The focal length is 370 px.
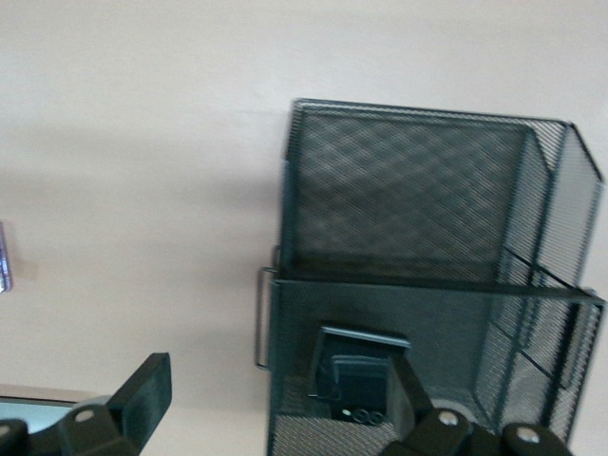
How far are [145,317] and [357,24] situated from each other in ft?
1.329

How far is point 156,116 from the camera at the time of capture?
0.390 m

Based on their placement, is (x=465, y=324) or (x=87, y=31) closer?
(x=87, y=31)

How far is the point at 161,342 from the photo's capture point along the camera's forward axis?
449mm

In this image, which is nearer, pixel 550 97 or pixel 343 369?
pixel 343 369

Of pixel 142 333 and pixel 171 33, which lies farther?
pixel 142 333

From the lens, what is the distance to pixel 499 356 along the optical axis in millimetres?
401

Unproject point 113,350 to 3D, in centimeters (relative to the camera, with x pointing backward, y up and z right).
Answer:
(-45.3, -15.0, -24.0)

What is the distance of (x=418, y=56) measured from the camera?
0.373m

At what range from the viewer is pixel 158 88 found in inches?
15.11

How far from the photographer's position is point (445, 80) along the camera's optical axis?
1.238 feet

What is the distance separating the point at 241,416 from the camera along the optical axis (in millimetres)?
470

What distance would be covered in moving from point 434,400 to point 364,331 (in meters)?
0.238

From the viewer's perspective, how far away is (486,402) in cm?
41.6

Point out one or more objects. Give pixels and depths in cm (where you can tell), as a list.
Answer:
- flip phone (356, 375): 29.6 cm
- mesh basket (408, 190)

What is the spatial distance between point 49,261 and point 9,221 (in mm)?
62

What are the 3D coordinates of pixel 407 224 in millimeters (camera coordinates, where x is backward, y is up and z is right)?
(-409, 5, 112)

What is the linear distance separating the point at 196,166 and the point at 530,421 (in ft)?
1.356
